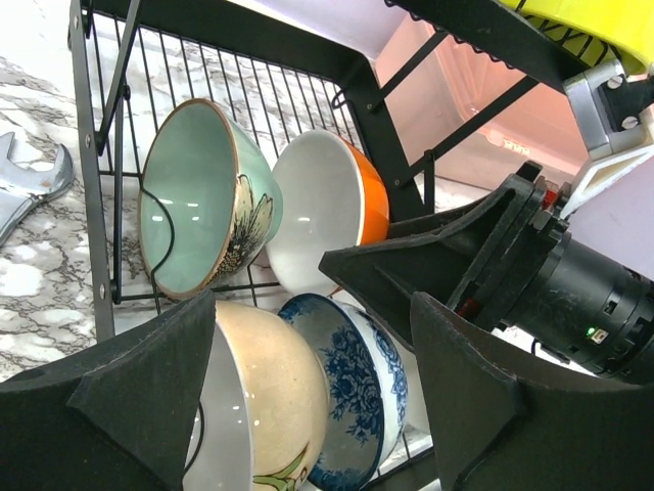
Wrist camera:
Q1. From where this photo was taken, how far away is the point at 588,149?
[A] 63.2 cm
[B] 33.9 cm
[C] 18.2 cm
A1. [C] 18.2 cm

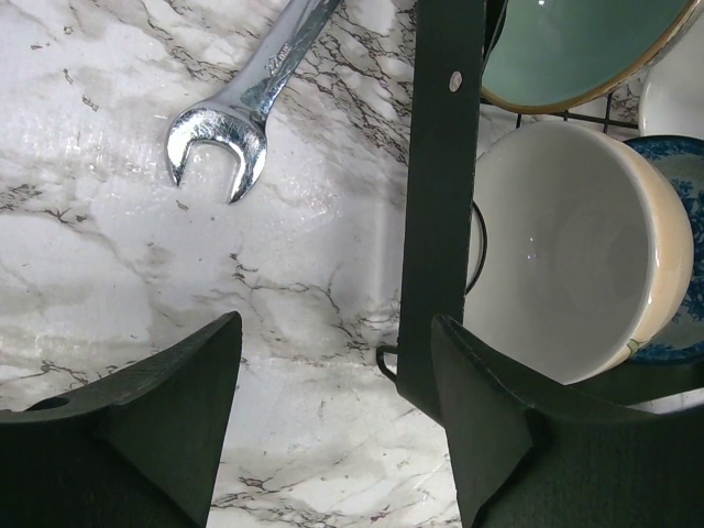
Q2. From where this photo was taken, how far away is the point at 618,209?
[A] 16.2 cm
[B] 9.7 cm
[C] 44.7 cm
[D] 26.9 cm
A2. [A] 16.2 cm

